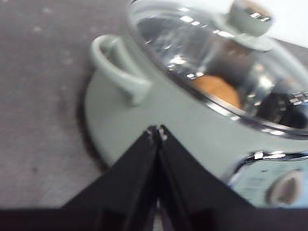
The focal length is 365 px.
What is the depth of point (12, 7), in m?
0.571
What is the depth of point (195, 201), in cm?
8.1
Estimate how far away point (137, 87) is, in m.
0.302
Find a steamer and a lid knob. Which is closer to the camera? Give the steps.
Steamer: at (207, 112), depth ≈ 28.6 cm
Lid knob: at (249, 14), depth ≈ 34.9 cm
Comparison: 28.6 < 34.9
Closer to the camera: steamer
